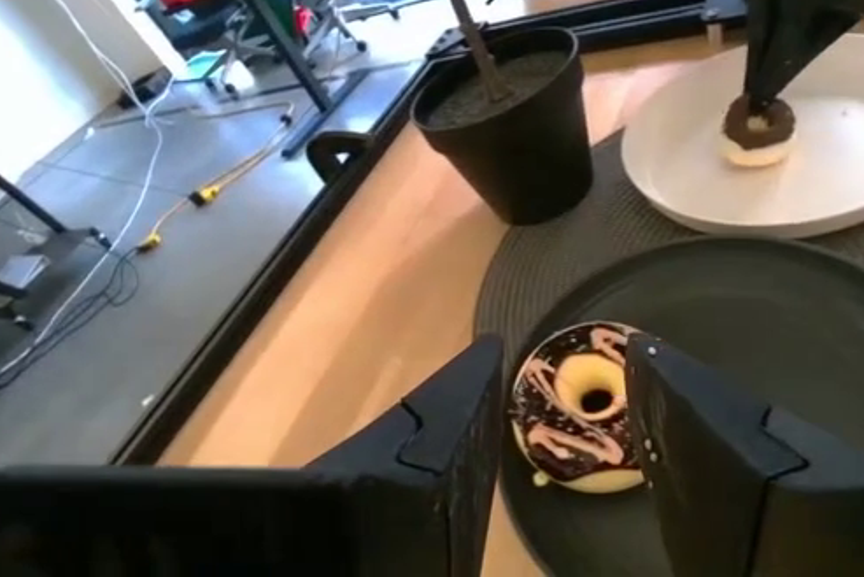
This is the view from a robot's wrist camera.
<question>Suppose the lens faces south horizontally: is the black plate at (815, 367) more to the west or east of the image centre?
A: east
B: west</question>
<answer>B</answer>
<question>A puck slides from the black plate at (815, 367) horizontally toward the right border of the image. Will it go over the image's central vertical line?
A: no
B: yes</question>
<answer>A</answer>
